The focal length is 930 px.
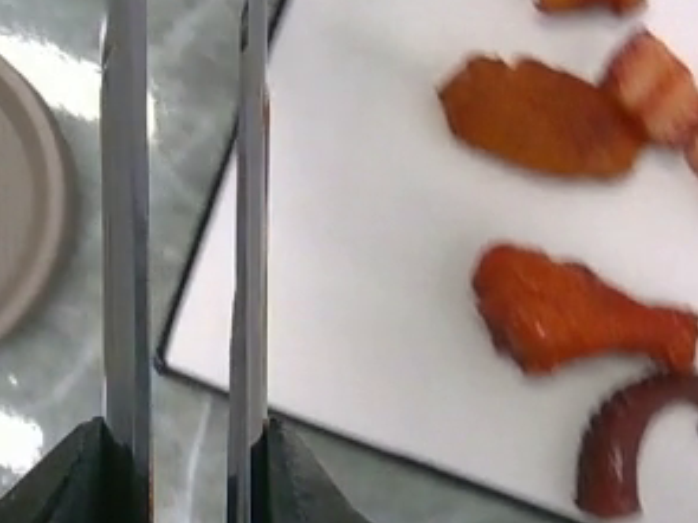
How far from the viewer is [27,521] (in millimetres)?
96

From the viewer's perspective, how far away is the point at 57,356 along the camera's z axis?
0.298 m

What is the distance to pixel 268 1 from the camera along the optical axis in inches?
12.12

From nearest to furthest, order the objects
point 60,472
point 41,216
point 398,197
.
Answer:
point 60,472 → point 41,216 → point 398,197

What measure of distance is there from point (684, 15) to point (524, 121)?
0.219ft

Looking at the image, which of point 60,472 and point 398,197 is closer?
point 60,472

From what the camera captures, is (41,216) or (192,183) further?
(192,183)

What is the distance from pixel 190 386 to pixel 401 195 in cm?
9.3

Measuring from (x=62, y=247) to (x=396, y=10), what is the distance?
0.131 m

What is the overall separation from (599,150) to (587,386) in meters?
0.075

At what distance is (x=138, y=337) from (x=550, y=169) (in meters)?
0.192

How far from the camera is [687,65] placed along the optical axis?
0.321 m

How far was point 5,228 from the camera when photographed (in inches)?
11.24

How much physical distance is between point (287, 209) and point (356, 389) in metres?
0.061

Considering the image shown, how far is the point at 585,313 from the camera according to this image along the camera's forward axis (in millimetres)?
290

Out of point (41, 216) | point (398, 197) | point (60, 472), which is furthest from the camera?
point (398, 197)

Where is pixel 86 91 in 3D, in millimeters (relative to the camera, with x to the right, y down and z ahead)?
(-87, -56, 303)

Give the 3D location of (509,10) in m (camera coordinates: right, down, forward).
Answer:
(0.050, -0.079, 0.312)

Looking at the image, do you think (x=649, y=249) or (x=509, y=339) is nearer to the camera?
(x=509, y=339)

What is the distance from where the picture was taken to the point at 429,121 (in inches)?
12.07

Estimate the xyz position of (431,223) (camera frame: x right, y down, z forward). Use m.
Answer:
(0.025, -0.012, 0.305)

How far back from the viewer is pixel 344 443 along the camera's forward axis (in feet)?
1.015

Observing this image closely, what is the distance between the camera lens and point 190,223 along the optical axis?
1.004 ft
